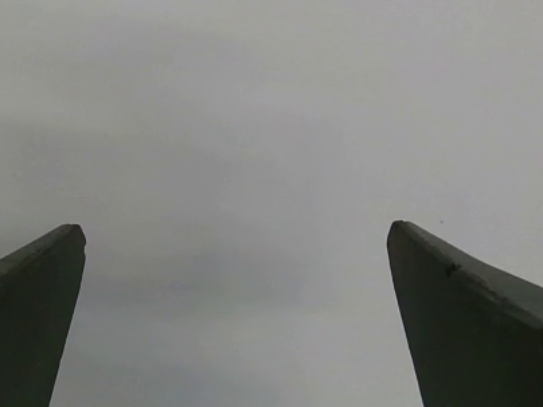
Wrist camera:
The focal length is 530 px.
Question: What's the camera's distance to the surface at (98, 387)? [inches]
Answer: 9.9 in.

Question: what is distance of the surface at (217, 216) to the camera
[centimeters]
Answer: 24.7 cm.

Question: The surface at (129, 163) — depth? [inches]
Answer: 9.4 in.

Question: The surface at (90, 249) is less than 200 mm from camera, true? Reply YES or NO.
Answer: NO.

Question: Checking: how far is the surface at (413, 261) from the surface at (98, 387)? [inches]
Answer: 7.2 in.

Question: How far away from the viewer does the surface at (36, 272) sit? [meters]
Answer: 0.114 m.

